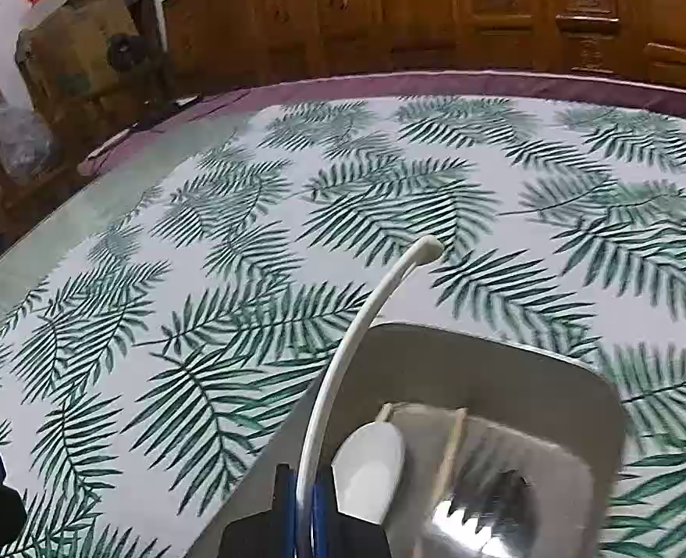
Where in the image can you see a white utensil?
(325,402)

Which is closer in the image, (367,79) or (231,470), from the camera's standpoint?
(231,470)

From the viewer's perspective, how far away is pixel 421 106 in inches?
24.11

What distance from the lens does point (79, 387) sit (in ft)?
1.034

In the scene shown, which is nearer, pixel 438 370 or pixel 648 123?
pixel 438 370

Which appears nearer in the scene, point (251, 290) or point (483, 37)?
point (251, 290)

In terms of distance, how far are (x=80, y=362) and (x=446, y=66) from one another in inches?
46.94

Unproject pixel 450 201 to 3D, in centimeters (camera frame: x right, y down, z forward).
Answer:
(8.9, -6.6, 39.1)

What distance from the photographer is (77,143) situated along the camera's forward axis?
155.8cm

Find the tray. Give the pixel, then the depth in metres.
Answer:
(580, 384), 0.167 metres

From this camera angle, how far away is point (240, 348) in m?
0.305

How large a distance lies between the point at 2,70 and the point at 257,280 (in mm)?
2117

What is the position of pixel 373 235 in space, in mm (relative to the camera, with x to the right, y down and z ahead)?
(24, -34, 376)

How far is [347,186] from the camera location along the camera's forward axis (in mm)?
458

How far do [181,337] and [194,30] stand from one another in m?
1.711

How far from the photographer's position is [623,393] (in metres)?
0.209

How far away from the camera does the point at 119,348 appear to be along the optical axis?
34.0 centimetres

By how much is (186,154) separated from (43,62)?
4.695 ft

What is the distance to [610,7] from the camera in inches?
35.28
